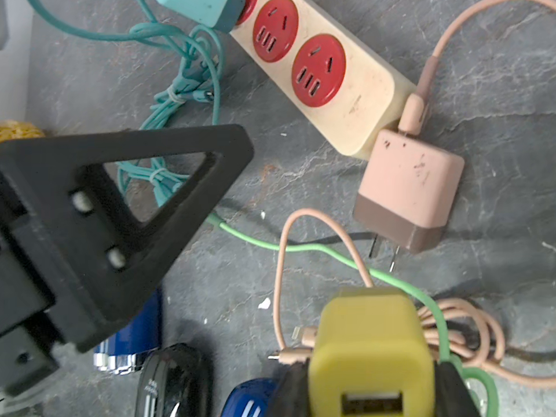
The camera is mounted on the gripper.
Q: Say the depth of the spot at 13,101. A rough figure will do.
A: About 65 centimetres
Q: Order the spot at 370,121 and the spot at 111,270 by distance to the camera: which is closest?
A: The spot at 111,270
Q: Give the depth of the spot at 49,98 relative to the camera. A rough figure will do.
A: About 57 centimetres
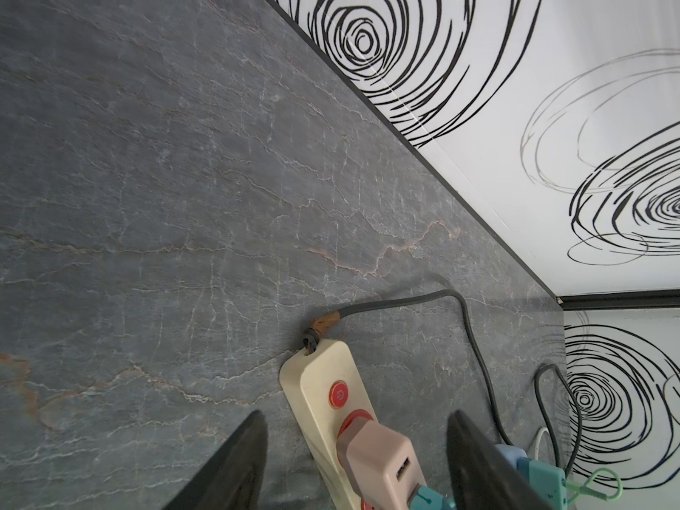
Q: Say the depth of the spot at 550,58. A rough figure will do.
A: About 28 centimetres
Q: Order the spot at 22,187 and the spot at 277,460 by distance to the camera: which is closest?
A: The spot at 22,187
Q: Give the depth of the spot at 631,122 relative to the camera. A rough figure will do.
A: About 31 centimetres
